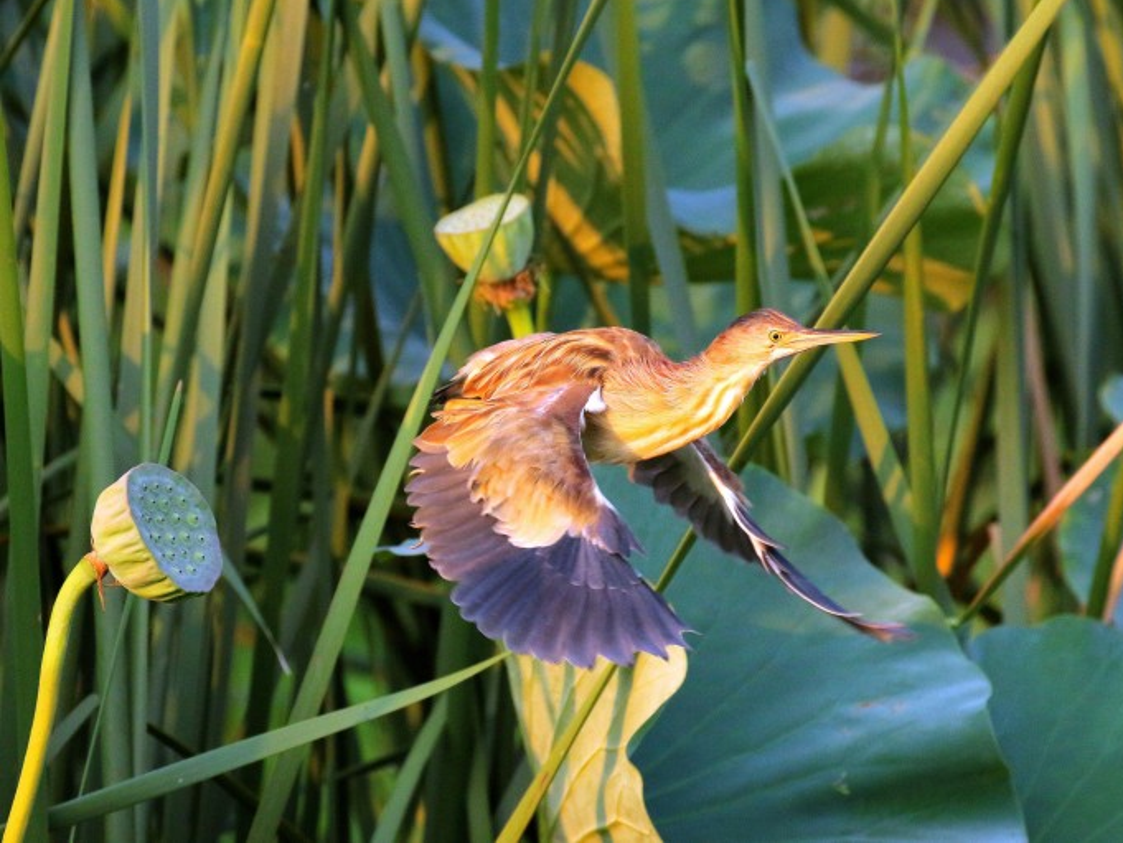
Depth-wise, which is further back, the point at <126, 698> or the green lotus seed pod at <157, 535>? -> point at <126, 698>
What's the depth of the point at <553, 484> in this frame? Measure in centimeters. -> 157
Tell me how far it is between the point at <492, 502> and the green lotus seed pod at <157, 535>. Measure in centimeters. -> 26
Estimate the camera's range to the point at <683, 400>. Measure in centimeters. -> 165
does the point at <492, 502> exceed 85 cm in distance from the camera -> Yes
